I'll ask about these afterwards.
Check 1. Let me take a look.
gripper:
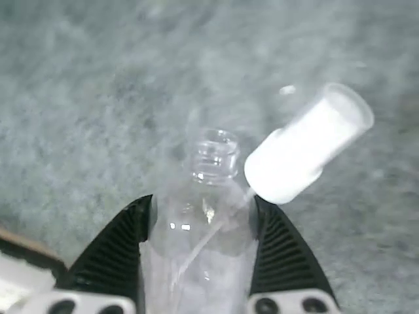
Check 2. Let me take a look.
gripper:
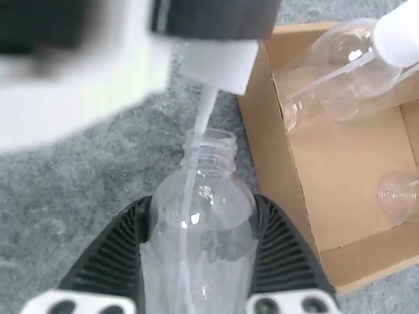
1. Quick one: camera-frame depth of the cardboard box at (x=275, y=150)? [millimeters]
176 mm
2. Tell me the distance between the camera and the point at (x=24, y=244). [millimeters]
163 mm
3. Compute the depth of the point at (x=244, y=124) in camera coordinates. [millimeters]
209 mm
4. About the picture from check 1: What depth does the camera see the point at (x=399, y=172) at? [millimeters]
114 mm
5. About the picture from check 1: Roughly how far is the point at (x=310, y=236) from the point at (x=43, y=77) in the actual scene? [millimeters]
131 mm
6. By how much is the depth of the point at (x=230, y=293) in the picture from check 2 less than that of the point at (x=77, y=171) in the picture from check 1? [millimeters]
21 mm
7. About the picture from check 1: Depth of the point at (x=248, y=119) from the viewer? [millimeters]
110 mm
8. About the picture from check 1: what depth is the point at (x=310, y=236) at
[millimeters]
139 mm
